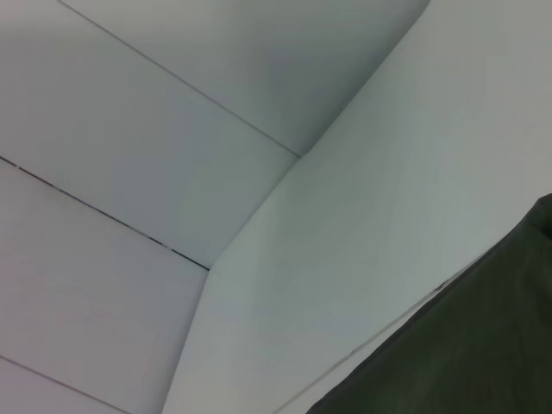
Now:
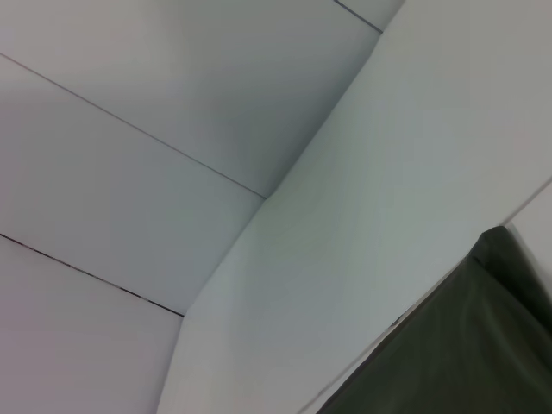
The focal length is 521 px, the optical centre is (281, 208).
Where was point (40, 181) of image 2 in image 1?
[76, 126]
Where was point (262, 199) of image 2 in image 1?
[296, 157]
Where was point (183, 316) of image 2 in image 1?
[208, 270]
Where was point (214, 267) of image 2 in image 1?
[243, 224]
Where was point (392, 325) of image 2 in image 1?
[435, 287]
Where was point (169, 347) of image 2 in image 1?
[195, 298]
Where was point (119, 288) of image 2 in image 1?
[148, 238]
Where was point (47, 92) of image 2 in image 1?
[86, 35]
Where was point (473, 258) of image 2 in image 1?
[530, 223]
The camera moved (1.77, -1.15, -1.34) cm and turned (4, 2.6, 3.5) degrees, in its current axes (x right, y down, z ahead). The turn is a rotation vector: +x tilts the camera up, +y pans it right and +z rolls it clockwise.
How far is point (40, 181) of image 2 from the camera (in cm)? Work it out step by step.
Match in image 1: (76, 126)
Lens distortion: small
Corrected for the turn = (76, 126) rotated by (-4, -2.6, -3.5) degrees = (46, 175)
Parallax in x = 46 - 40 = 6 px, too small to triangulate
Depth ≈ 106.5 cm
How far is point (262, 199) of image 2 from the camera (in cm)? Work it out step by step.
Match in image 1: (296, 157)
Lens distortion: small
Corrected for the turn = (296, 157) rotated by (-4, -2.6, -3.5) degrees = (270, 193)
Parallax in x = 270 - 262 = 8 px, too small to triangulate
Depth ≈ 110.5 cm
